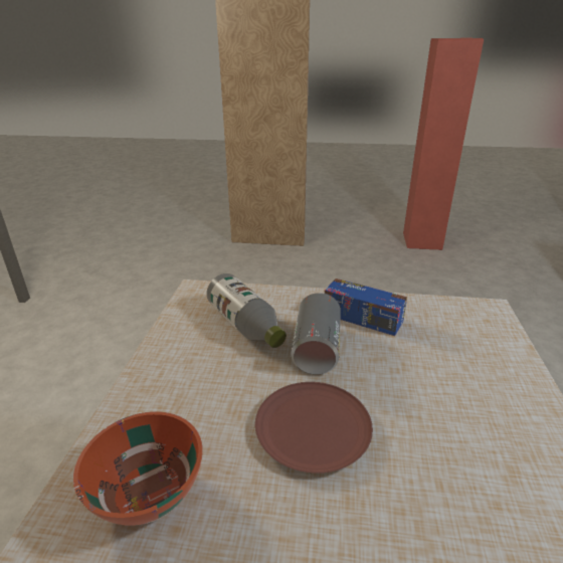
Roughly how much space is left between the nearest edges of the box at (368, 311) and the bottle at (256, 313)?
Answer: About 9 centimeters.
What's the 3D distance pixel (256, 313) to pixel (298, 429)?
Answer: About 19 centimeters.
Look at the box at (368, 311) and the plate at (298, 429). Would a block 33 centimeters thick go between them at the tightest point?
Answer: No.
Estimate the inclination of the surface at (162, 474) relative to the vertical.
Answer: About 90°.
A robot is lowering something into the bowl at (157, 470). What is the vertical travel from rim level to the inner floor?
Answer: About 5 centimeters.
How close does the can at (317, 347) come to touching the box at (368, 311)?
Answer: About 2 centimeters.
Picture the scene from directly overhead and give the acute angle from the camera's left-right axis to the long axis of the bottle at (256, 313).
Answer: About 56°.
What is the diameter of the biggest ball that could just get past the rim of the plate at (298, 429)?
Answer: About 14 centimeters.
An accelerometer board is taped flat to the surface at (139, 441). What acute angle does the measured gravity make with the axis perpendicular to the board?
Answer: About 61°.
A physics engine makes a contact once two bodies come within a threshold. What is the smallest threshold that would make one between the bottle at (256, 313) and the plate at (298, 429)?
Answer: About 7 centimeters.
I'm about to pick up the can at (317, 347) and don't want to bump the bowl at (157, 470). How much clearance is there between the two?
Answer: About 18 centimeters.
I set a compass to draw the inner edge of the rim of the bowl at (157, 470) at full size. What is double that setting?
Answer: About 11 centimeters.
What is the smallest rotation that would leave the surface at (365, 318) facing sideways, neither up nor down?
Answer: About 0°.
